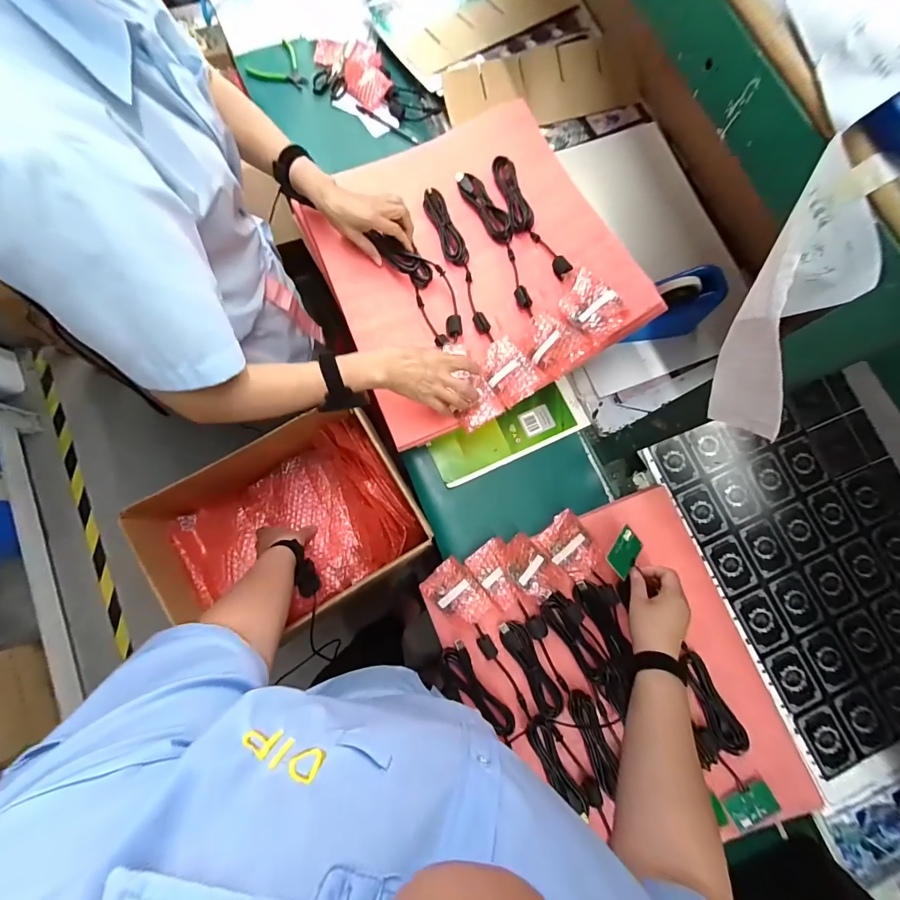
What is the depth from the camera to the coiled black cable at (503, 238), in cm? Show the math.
Opposite edges: (460, 173), (533, 315)
Physical size parallel to the image plane ≈ 26.3 cm
Apparent size = √((533 - 460)² + (315 - 173)²) = 160 px
Focal length ≈ 400 px
Depth = focal length × physical size / apparent size = 400 × 26.3 / 160 = 65.8 cm
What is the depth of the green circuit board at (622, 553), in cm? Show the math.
Opposite edges: (627, 525), (623, 580)
Physical size parallel to the image plane ≈ 8.0 cm
Apparent size = √((627 - 623)² + (580 - 525)²) = 55 px
Depth = focal length × physical size / apparent size = 400 × 8.0 / 55 = 58.2 cm
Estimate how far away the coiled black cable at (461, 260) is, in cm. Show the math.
Opposite edges: (428, 188), (493, 339)
Physical size parallel to the image plane ≈ 27.5 cm
Apparent size = √((493 - 428)² + (339 - 188)²) = 164 px
Depth = focal length × physical size / apparent size = 400 × 27.5 / 164 = 67.1 cm
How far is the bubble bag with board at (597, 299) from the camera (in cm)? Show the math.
Opposite edges: (563, 282), (621, 328)
Physical size parallel to the image plane ≈ 10.5 cm
Apparent size = √((621 - 563)² + (328 - 282)²) = 74 px
Depth = focal length × physical size / apparent size = 400 × 10.5 / 74 = 56.8 cm
